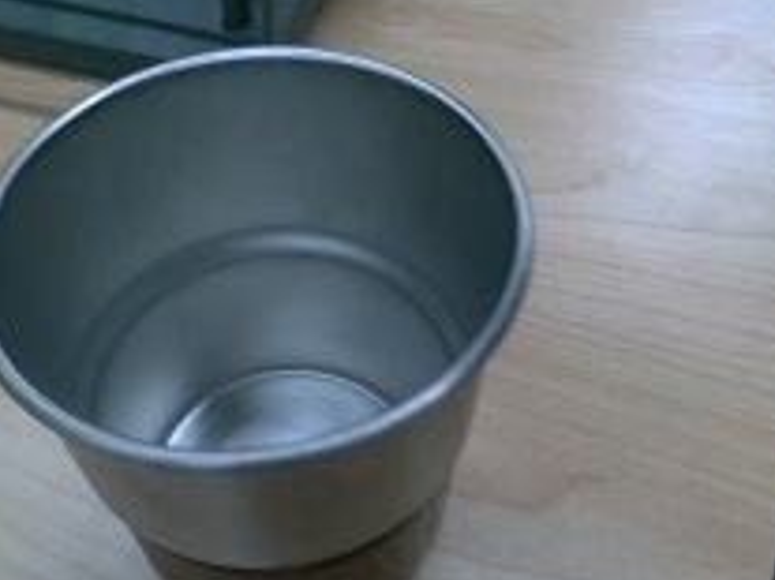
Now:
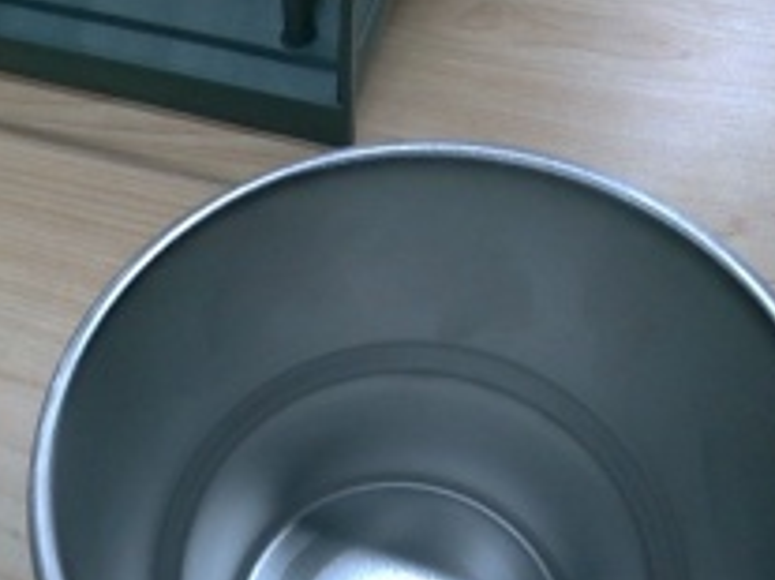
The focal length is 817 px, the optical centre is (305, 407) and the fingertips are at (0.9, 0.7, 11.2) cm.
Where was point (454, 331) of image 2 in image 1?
[317, 214]
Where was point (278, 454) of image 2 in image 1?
[192, 331]
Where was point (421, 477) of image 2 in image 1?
[309, 365]
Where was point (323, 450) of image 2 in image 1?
[229, 336]
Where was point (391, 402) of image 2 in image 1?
[279, 288]
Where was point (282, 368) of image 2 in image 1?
[185, 242]
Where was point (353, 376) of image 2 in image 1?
[245, 258]
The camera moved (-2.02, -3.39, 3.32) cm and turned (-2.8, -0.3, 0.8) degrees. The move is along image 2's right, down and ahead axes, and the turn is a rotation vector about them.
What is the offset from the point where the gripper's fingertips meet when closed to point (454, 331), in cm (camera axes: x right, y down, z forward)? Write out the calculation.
Same point in image 1: (317, 214)
Lens distortion: small
Corrected for the turn = (317, 214) rotated by (2.8, 0.3, -0.8) degrees = (318, 171)
Disparity in y = 171 - 331 = -160 px
Pixels from centre = 171 - 407 = -236 px
Depth = (focal length * move down - pixels from centre * move ahead) / disparity = (817 * (-3.39) - (-236) * 3.32) / (-160) = (-2769.63 - (-783.52)) / (-160) = -1986.11 / (-160) = 12.4 cm
Right of the camera = (x - centre x) * depth / focal length = (454 - 305) * 12.4 / 817 = 2.3 cm
Down from the camera = (y - centre y) * depth / focal length = (331 - 407) * 12.4 / 817 = -1.2 cm
From the fingertips = (right, down, depth) - fingertips = (2.3, -1.2, 12.4) - (0.9, 0.7, 11.2) = (1.4, -1.9, 1.2) cm
Would closing now pinch that exact spot? no
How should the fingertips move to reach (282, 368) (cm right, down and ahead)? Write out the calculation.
Same point in image 1: (185, 242)
Lens distortion: small
Corrected for the turn = (185, 242) rotated by (2.8, 0.3, -0.8) degrees = (185, 202)
Disparity in y = 202 - 368 = -166 px
Pixels from centre = 202 - 407 = -205 px
Depth = (focal length * move down - pixels from centre * move ahead) / disparity = (817 * (-3.39) - (-205) * 3.32) / (-166) = (-2769.63 - (-680.6)) / (-166) = -2089.03 / (-166) = 12.6 cm
Right of the camera = (x - centre x) * depth / focal length = (282 - 305) * 12.6 / 817 = -0.4 cm
Down from the camera = (y - centre y) * depth / focal length = (368 - 407) * 12.6 / 817 = -0.6 cm
From the fingertips = (right, down, depth) - fingertips = (-0.4, -0.6, 12.6) - (0.9, 0.7, 11.2) = (-1.3, -1.3, 1.4) cm
Would closing now pinch that exact spot? no
